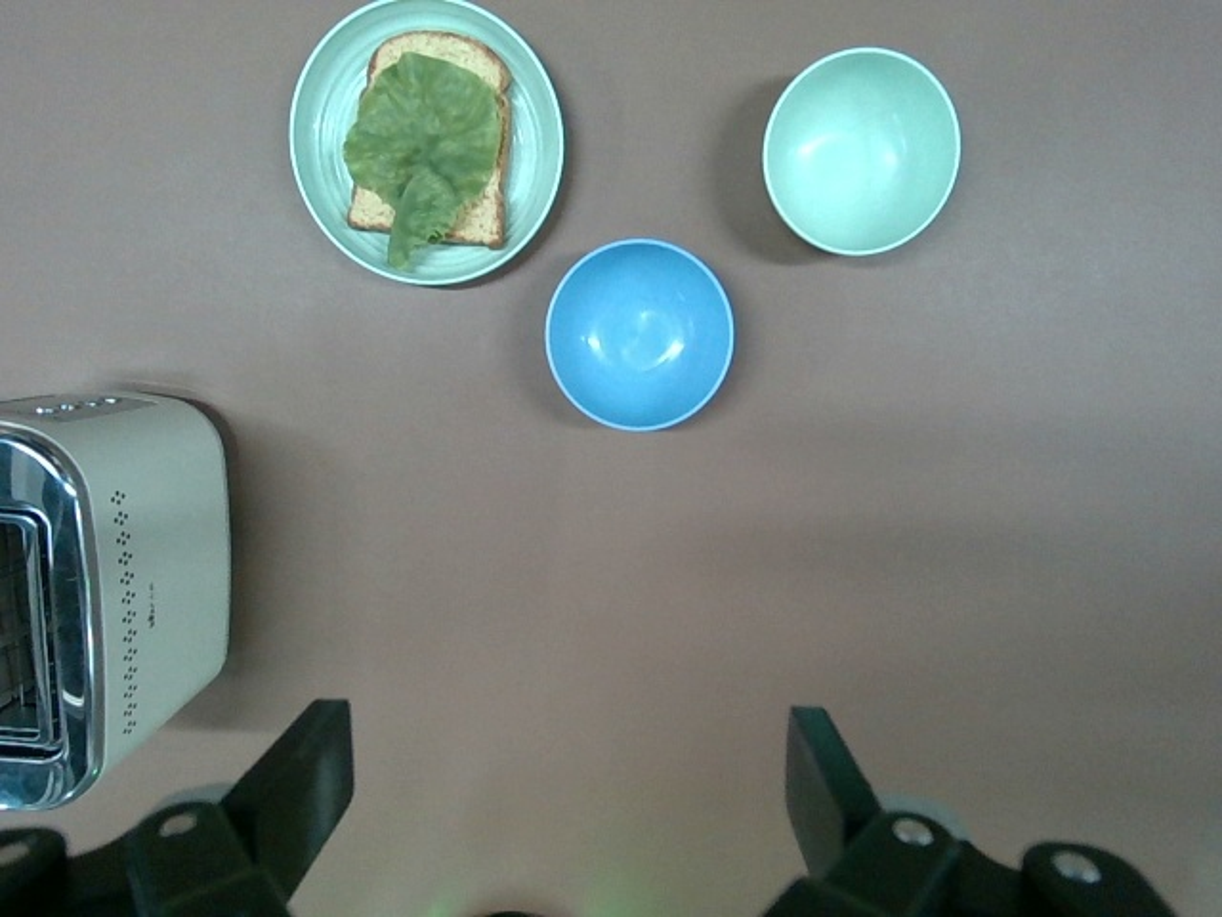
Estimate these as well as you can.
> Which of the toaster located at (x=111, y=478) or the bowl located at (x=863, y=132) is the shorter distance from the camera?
The toaster
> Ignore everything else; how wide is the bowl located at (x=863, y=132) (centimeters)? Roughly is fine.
13 centimeters
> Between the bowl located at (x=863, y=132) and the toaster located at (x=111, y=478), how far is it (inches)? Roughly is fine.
22 inches
